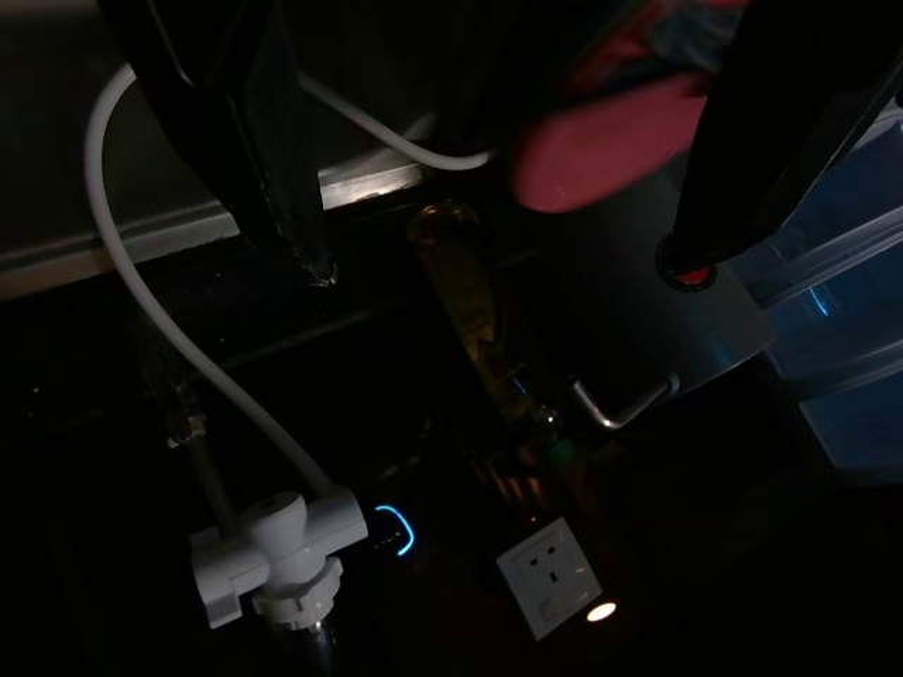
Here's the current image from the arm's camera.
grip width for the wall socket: 7.6 centimetres
